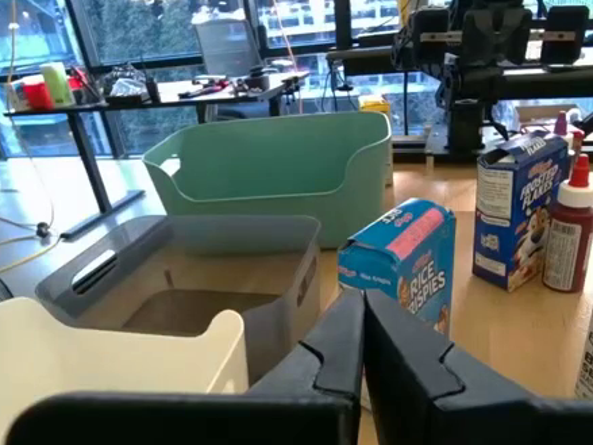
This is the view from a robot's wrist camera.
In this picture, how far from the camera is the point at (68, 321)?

That's 13.0 in.

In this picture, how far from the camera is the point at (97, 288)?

That's 14.6 in.

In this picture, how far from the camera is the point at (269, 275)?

That's 17.1 in.

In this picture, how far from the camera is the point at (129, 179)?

That's 138.3 in.

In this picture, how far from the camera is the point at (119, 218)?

That's 112.8 in.

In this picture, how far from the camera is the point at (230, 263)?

That's 17.7 in.

